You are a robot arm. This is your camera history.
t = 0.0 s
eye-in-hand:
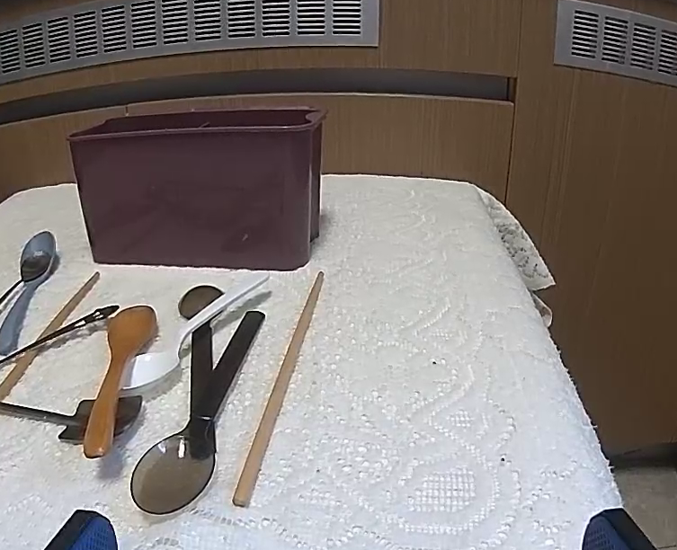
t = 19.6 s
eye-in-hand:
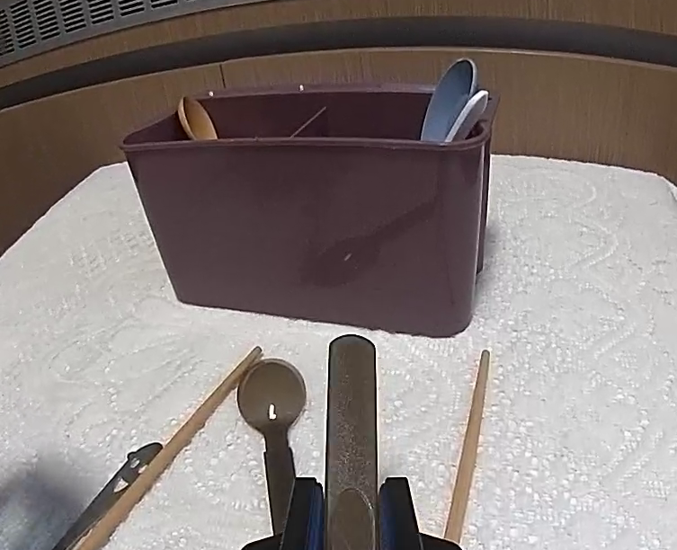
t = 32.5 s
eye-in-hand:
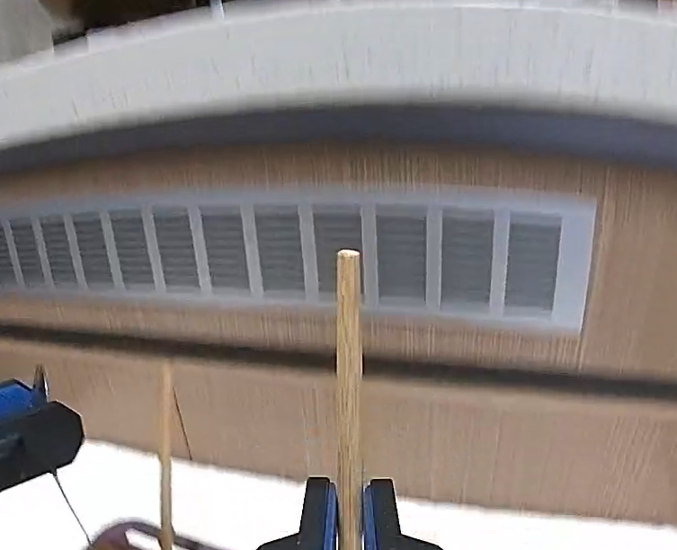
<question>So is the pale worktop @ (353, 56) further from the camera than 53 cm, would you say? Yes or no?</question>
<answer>No</answer>
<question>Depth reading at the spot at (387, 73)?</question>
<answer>26 cm</answer>
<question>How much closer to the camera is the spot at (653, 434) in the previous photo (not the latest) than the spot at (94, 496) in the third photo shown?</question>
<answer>19 cm</answer>
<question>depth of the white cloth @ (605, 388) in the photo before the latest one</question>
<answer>23 cm</answer>
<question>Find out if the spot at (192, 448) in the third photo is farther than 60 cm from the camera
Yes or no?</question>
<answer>No</answer>
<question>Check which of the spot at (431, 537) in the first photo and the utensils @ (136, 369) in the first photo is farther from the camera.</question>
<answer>The utensils @ (136, 369) in the first photo</answer>
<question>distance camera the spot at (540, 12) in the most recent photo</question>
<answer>23 cm</answer>
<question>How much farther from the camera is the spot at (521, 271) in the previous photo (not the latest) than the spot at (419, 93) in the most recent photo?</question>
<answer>5 cm</answer>
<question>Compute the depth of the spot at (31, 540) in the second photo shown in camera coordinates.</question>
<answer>20 cm</answer>
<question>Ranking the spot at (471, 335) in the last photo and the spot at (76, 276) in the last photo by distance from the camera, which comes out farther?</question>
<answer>The spot at (76, 276) in the last photo</answer>
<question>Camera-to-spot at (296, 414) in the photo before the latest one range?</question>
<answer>24 cm</answer>
